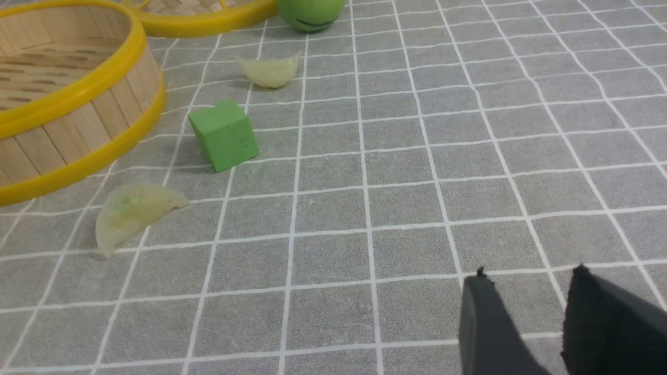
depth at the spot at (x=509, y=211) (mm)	301
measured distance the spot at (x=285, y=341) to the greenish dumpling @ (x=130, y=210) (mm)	140
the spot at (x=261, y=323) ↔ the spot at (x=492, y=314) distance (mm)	187
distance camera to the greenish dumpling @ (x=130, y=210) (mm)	308
